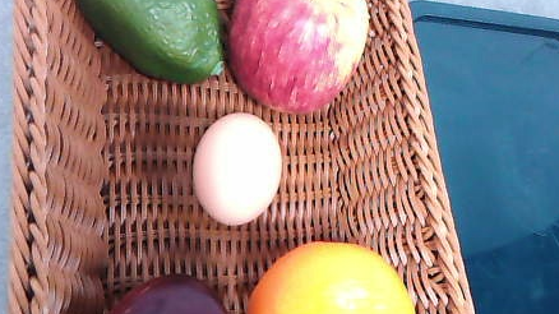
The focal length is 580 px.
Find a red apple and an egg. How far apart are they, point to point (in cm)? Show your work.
Red apple: pixel (300, 32), depth ≈ 27.7 cm
Egg: pixel (239, 166), depth ≈ 27.6 cm
Offset in the image plane ≈ 7.0 cm
Depth offset = 27.7 - 27.6 = 0.1 cm
Straight-line distance = sqrt(offset in the image plane^2 + depth offset^2) = sqrt(7.0^2 + 0.1^2) = 7.0 cm
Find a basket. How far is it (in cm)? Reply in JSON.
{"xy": [47, 252], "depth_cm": 22.6}
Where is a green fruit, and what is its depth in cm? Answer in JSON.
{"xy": [149, 7], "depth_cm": 27.6}
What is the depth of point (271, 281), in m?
0.259
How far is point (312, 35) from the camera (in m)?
0.278
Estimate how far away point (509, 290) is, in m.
0.363
